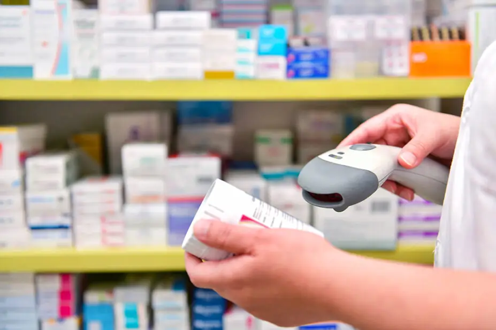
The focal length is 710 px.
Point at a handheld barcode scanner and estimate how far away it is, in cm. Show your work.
Pixel: (366, 176)
Endpoints: (298, 178), (448, 174)
Apparent size = √((448 − 298)² + (178 − 174)²) = 150 px
Actual size ≈ 15.7 cm
Depth = focal length × actual size ÷ apparent size = 710 × 15.7 ÷ 150 = 74.3 cm
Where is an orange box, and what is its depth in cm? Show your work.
Pixel: (440, 59)
Endpoints: (410, 59), (470, 59)
Apparent size = 470 − 410 = 60 px
Actual size ≈ 10.1 cm
Depth = focal length × actual size ÷ apparent size = 710 × 10.1 ÷ 60 = 119.5 cm
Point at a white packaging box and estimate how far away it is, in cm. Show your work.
Pixel: (361, 223)
Endpoints: (315, 227), (397, 219)
Apparent size = √((397 − 315)² + (227 − 219)²) = 82 px
Actual size ≈ 13.9 cm
Depth = focal length × actual size ÷ apparent size = 710 × 13.9 ÷ 82 = 120.4 cm
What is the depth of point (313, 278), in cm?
62.3
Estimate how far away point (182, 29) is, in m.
1.147
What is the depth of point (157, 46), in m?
1.148
